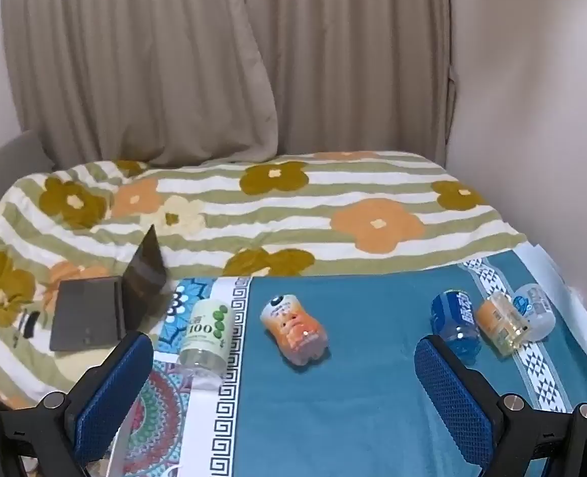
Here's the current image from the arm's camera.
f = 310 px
> Is the blue cloth-covered table near (338,442) or is the blue cup near (454,321) the farther one from the camera?
blue cup
> camera-to-open dark laptop-like case near (105,305) minus camera-to-orange-pink cup near (295,328) in inches? Just the number.
13.4
> How far apart are the yellow-orange cup near (502,323) and the blue cloth-covered table near (338,442) in real space, point to point in inches? Just the number.
10.9
> Can you tell me whether the yellow-orange cup near (502,323) or the flowered striped blanket near (262,209) is closer to the camera?
yellow-orange cup
